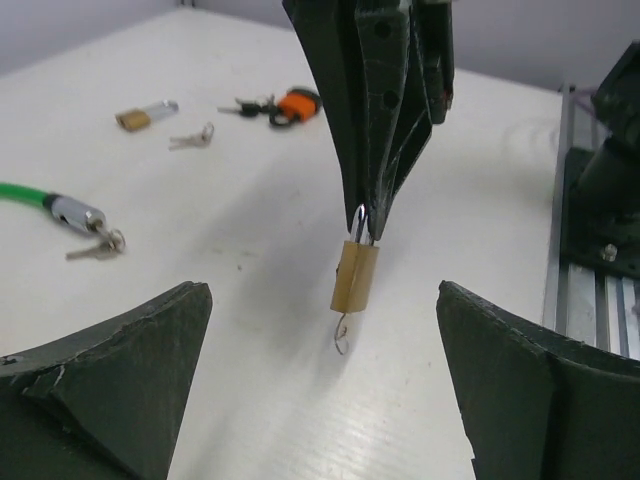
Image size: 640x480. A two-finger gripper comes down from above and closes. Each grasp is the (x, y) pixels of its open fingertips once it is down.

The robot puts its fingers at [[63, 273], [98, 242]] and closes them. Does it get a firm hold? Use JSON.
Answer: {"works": false, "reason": "misses"}

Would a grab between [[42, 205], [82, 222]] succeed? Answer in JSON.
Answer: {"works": false, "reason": "finger_hits_object"}

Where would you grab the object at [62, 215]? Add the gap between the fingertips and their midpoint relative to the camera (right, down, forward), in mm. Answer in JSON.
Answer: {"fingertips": [[65, 238], [101, 208]], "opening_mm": 42, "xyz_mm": [-205, -19, 337]}

